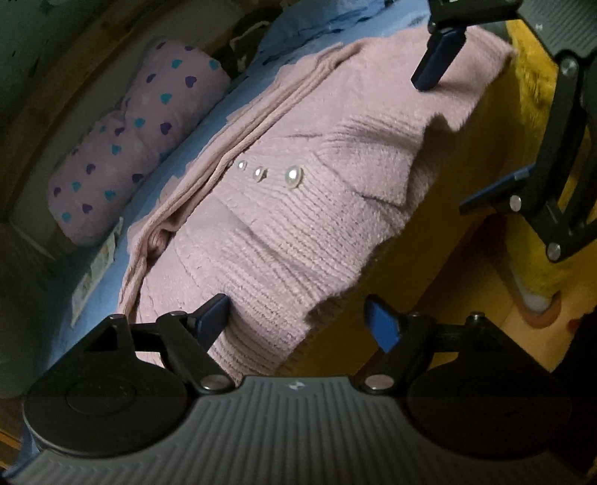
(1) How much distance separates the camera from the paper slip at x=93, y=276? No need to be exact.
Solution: 60 centimetres
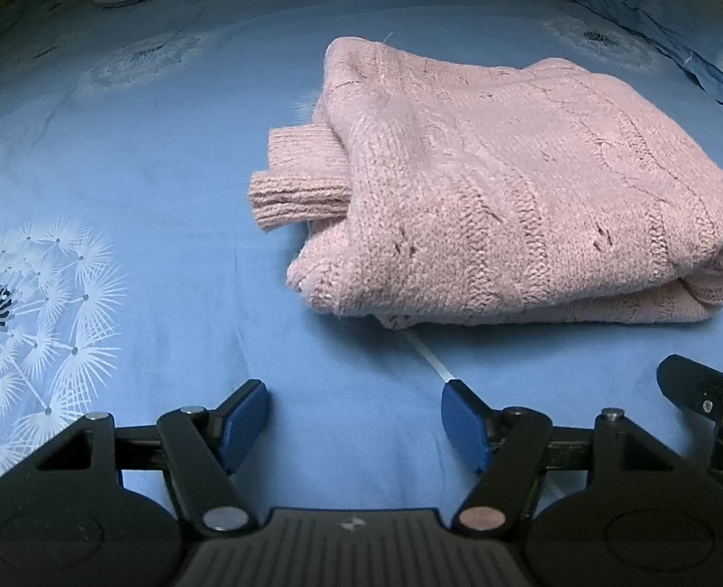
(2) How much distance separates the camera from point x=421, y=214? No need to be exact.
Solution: 14 centimetres
